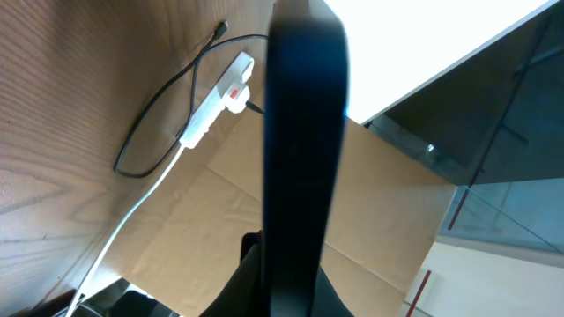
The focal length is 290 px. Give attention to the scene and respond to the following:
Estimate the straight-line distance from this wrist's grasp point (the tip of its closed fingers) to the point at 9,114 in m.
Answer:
0.210

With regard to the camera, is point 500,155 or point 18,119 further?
point 500,155

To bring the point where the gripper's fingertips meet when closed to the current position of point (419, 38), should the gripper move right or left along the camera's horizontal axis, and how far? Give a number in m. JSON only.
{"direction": "right", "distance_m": 0.267}

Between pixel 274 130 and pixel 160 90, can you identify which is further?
pixel 160 90

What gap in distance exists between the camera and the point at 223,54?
0.472 metres

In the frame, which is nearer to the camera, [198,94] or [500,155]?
[198,94]

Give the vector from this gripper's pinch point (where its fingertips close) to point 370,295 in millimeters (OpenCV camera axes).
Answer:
(285, 416, 843)

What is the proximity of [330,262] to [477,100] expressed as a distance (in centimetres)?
172.0

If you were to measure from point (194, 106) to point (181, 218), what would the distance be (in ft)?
1.749

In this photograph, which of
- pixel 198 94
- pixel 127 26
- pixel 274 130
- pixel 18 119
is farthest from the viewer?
pixel 198 94

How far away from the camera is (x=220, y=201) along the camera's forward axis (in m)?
0.934

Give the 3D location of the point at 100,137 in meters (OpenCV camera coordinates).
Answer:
(-0.192, -0.022, 0.296)

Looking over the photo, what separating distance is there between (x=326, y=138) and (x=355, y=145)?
0.984 metres

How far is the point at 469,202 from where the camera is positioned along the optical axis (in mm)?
2911

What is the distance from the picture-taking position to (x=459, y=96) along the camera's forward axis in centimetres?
194.6

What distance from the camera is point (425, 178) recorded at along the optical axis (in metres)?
1.014

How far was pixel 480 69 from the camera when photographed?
1.921m

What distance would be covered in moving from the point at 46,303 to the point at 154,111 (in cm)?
35.0

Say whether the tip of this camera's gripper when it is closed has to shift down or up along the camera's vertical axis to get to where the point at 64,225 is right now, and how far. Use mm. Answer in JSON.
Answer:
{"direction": "down", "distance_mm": 47}

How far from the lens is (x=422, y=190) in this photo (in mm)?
1011

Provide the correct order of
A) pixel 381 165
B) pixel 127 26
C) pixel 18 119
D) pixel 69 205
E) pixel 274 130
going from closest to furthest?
pixel 274 130
pixel 18 119
pixel 127 26
pixel 69 205
pixel 381 165

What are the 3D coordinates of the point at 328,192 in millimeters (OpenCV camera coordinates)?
(7, 6, 48)

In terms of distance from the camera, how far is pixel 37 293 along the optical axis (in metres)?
0.387

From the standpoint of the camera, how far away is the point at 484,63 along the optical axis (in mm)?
1919

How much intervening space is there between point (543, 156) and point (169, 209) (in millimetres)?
2736

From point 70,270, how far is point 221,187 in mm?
521

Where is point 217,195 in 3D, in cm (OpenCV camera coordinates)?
(-21.9, 12.1, 93.6)
